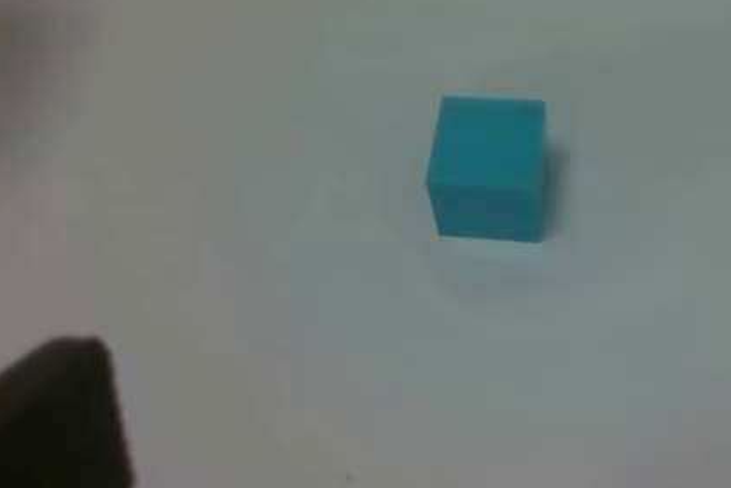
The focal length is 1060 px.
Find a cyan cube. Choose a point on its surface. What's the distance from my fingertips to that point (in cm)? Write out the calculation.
Where the fingertips would meet: at (539, 368), depth ~ 12.0 cm
Cyan cube: at (485, 179), depth ~ 38.2 cm
Ahead = object depth - fingertip depth = 38.2 - 12.0 = 26.2 cm
Right of the fingertips ~ -1.4 cm
Down from the fingertips ~ -0.2 cm
Distance = sqrt(ahead**2 + right**2 + down**2) = sqrt(26.2**2 + (-1.4)**2 + (-0.2)**2) = 26.2 cm
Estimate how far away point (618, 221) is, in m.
0.415
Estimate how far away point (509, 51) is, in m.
0.472
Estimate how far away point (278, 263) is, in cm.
40.7
